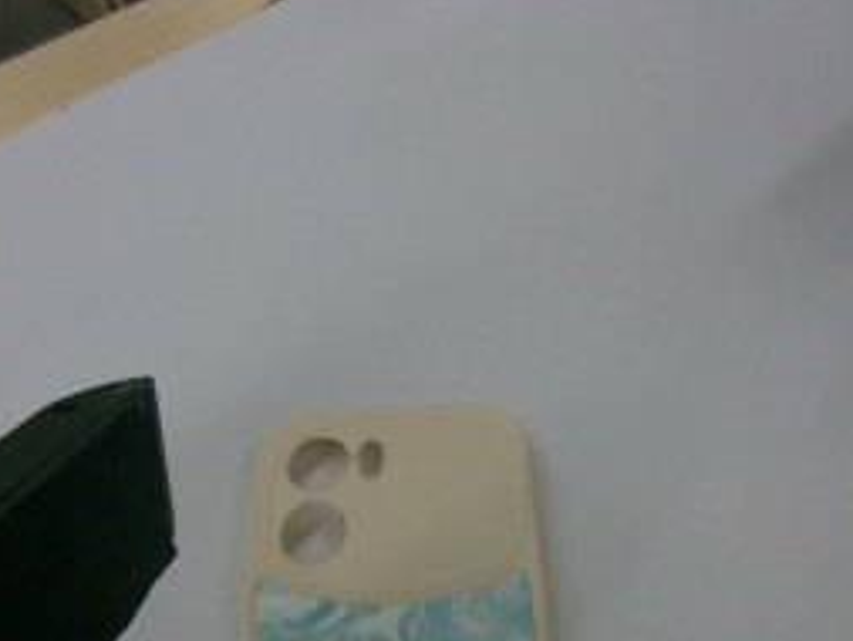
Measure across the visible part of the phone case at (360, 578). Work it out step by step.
Actual size ≈ 8.3 cm
Edge pixels: (244, 578), (544, 578)
Apparent size = 544 - 244 = 300 px
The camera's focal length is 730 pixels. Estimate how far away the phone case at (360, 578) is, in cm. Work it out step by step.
Distance = focal length · actual size / apparent size = 730 · 8.3 / 300 = 20.2 cm
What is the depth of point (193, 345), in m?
0.256
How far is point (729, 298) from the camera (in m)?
0.270
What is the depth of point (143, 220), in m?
0.294
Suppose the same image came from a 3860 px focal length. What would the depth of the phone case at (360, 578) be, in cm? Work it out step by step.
Distance = focal length · actual size / apparent size = 3860 · 8.3 / 300 = 106.8 cm
